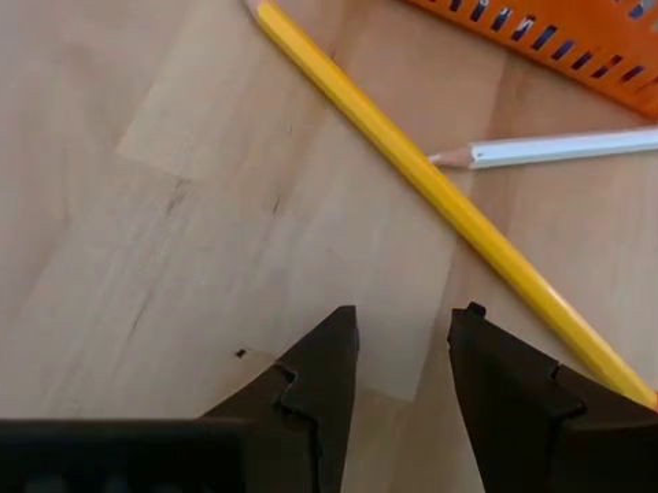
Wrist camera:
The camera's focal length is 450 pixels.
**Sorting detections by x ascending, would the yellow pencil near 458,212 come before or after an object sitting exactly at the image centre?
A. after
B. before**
A.

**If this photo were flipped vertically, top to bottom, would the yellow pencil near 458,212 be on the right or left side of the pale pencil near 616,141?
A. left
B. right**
A.

